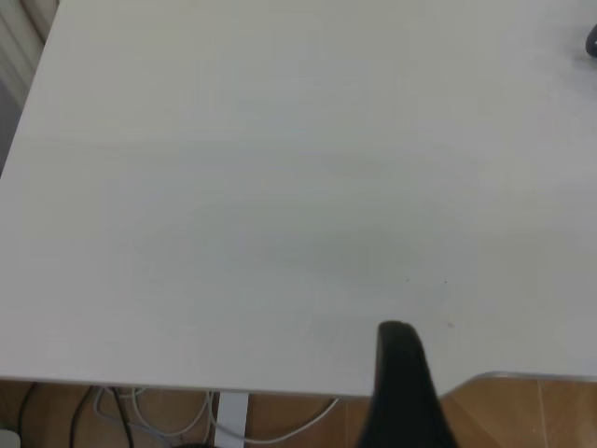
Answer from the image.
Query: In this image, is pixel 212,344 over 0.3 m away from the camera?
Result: Yes
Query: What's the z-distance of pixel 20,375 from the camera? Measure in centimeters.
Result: 47.3 cm
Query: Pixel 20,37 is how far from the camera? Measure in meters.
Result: 0.768 m
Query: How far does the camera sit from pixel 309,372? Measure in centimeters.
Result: 46.9 cm
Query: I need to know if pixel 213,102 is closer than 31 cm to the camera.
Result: No
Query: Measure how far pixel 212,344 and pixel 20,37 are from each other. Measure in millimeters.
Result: 547 mm
